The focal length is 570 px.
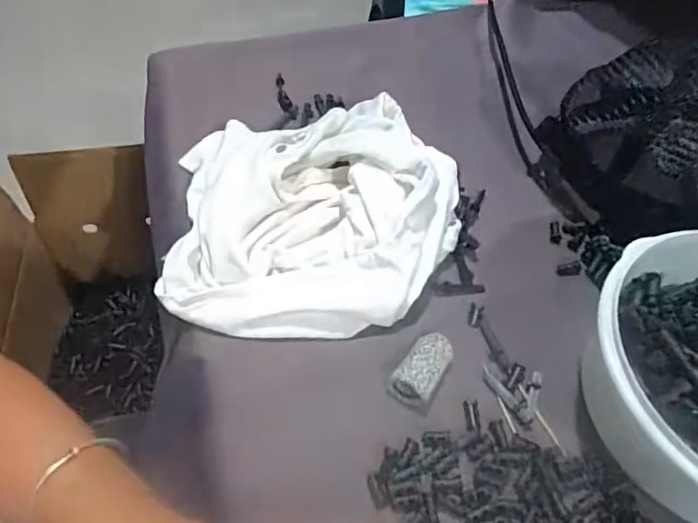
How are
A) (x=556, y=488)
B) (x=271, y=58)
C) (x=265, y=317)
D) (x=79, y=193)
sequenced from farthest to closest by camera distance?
1. (x=79, y=193)
2. (x=271, y=58)
3. (x=265, y=317)
4. (x=556, y=488)

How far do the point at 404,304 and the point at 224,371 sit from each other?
130 millimetres

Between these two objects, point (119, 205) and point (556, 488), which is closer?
point (556, 488)

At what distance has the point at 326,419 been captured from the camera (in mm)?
401

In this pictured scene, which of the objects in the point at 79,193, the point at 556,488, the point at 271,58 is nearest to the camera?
the point at 556,488

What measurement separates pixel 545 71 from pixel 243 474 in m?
0.484

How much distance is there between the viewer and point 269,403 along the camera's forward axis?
40.0 centimetres

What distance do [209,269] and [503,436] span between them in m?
0.212

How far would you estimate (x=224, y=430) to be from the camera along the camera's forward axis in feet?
1.306

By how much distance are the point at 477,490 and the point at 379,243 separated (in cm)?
15.2

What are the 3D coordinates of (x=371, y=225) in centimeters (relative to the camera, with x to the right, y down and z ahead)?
(1.5, -2.5, 37.5)

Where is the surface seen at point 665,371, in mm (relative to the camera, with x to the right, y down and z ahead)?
(163, 56, 298)

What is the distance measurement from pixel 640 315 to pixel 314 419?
21.8cm

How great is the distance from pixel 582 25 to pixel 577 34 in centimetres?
1.1

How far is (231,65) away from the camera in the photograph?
0.560 metres

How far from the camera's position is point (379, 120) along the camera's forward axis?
1.360ft

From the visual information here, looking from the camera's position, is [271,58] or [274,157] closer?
[274,157]

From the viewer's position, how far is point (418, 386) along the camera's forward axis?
0.347 meters

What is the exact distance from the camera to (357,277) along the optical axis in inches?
14.51

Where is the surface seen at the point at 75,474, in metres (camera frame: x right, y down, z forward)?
(-0.139, 0.107, 0.303)

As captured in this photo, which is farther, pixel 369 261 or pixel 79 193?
pixel 79 193

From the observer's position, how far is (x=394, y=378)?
0.348 m

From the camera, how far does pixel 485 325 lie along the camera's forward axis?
384 mm
